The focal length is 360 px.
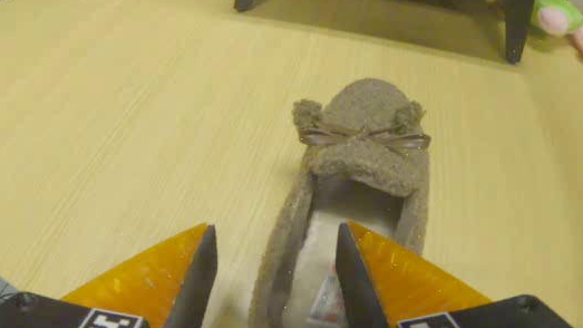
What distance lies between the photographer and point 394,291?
109 millimetres

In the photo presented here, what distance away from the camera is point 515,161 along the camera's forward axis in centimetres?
27.2

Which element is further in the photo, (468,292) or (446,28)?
(446,28)

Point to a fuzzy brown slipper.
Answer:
(346, 205)

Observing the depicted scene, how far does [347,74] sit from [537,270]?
0.272 m

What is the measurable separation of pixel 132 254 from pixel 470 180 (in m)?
0.254

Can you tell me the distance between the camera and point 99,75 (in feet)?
1.040

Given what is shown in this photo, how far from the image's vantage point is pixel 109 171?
0.253 metres

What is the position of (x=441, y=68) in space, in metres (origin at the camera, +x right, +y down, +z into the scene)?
(0.165, -0.111, 0.352)

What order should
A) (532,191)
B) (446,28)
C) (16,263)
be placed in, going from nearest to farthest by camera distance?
(16,263) < (532,191) < (446,28)

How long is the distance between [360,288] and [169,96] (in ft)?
0.855

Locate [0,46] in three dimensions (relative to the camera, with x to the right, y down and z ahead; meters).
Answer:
(-0.392, -0.152, 0.337)

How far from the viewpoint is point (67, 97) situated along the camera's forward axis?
294mm

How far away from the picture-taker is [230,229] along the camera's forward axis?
23.5 cm

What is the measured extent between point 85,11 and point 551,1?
659mm

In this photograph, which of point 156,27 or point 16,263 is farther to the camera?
point 156,27

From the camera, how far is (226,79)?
32.4 centimetres

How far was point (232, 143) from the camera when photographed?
278mm
